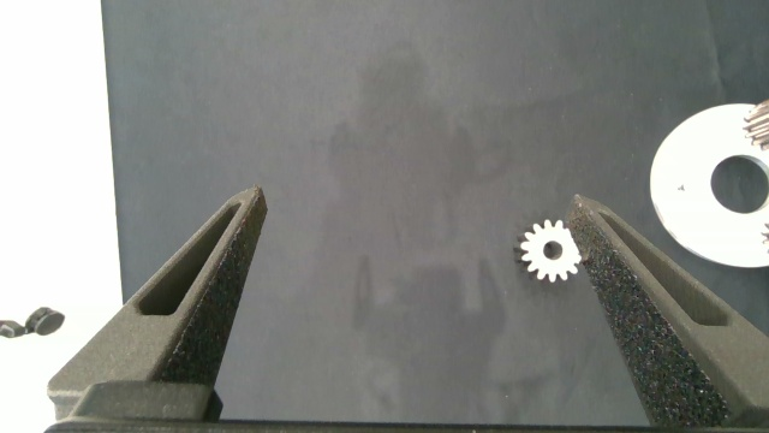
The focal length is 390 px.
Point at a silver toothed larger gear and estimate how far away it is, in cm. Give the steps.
Position in the image: (550, 251)
Edge pixels: (535, 224), (561, 278)
Apparent size = sqrt((561 - 535)^2 + (278 - 224)^2) = 60 px
Actual size ≈ 5.0 cm
Depth = focal length * actual size / apparent size = 390 * 5.0 / 60 = 32.5 cm
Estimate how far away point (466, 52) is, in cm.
37.5
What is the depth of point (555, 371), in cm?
33.7
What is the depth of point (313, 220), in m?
0.38
